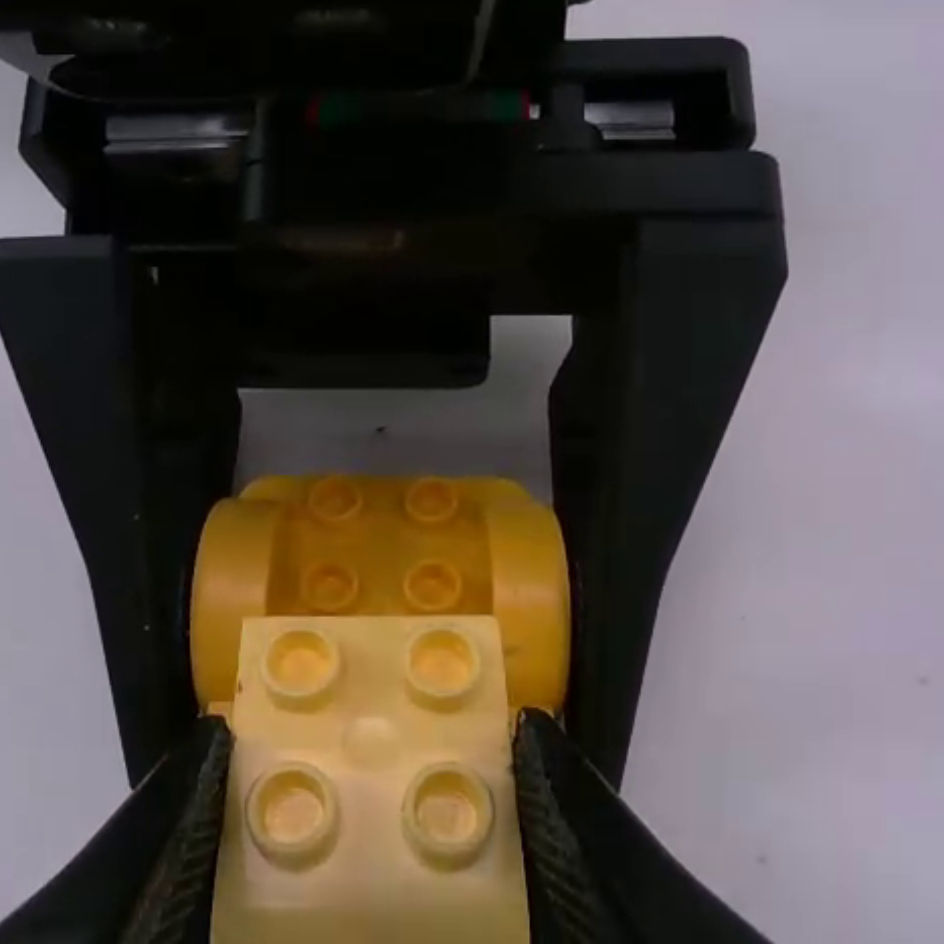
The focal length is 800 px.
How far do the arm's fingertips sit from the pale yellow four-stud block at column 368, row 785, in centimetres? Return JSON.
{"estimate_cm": 0.8}
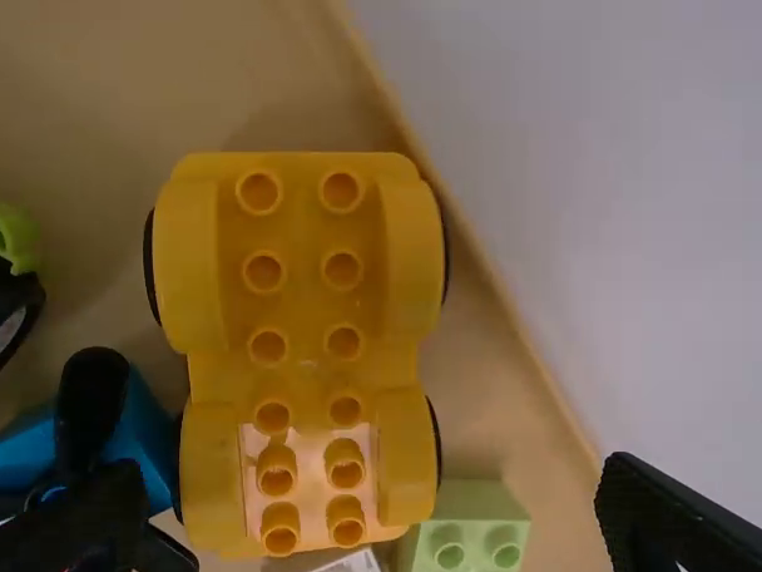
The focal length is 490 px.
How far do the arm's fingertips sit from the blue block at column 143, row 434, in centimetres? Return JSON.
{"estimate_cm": 5.5}
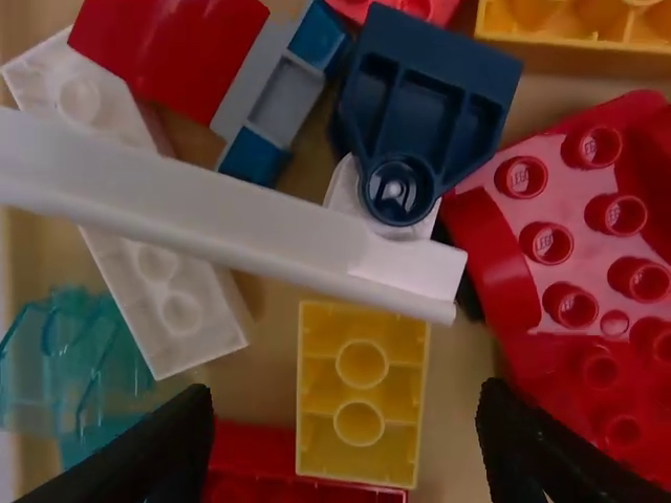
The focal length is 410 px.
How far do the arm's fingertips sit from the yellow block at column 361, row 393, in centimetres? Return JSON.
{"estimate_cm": 1.1}
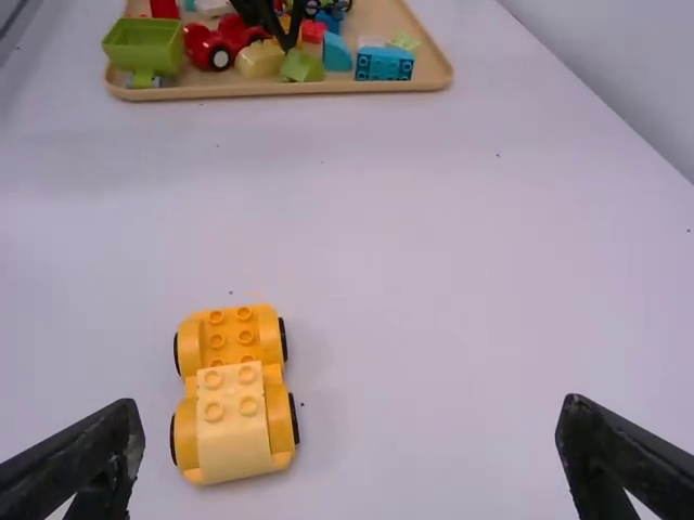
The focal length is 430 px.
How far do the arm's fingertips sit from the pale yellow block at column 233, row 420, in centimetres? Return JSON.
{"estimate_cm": 12.1}
